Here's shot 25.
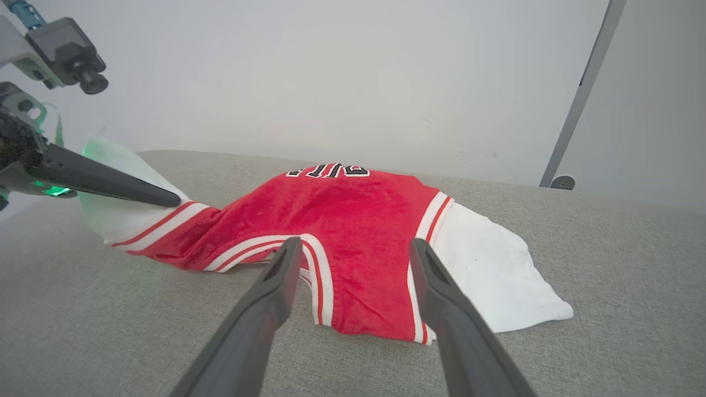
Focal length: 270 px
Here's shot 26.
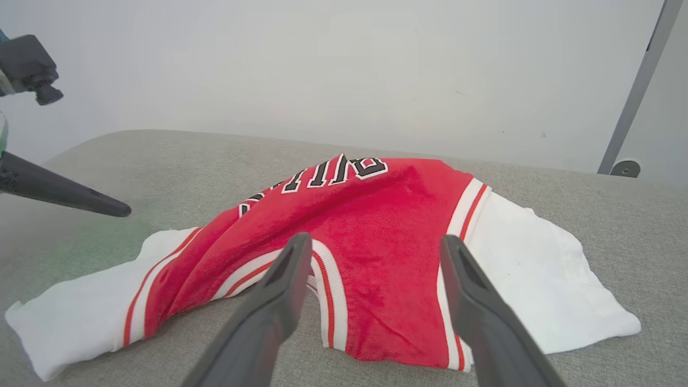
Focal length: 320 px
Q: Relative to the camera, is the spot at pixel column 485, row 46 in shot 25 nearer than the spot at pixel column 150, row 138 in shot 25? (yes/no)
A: yes
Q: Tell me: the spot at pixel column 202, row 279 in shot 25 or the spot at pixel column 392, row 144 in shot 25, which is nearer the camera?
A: spot at pixel column 202, row 279 in shot 25
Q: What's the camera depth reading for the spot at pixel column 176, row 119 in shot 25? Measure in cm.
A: 70.2
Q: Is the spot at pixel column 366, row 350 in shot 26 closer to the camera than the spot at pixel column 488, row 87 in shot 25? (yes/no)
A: yes
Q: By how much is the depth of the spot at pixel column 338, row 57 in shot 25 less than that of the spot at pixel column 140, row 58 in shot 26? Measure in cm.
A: 16.7
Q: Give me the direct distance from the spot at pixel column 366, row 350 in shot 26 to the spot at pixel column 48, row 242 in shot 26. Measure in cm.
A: 34.9
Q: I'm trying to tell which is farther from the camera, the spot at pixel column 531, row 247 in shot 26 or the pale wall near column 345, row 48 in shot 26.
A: pale wall near column 345, row 48 in shot 26
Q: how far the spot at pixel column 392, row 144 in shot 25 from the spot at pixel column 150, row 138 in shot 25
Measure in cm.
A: 68.2
